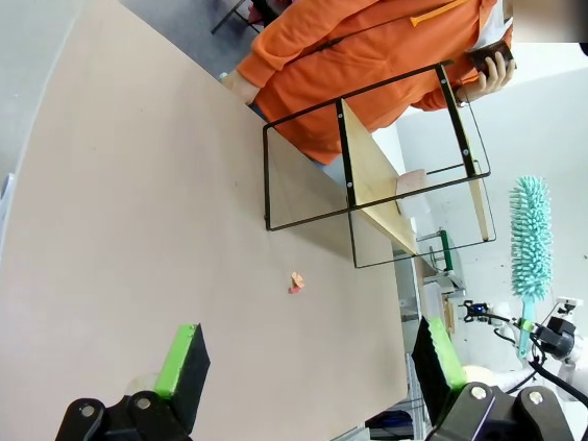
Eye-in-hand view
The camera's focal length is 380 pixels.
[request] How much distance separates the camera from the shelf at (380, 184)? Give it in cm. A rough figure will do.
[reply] 67 cm.
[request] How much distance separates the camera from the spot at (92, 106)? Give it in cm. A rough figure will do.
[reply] 36 cm.
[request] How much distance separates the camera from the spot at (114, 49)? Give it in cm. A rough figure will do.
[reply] 40 cm.
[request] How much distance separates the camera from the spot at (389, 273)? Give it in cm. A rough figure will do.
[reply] 124 cm.
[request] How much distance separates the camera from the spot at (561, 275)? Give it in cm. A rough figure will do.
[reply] 289 cm.
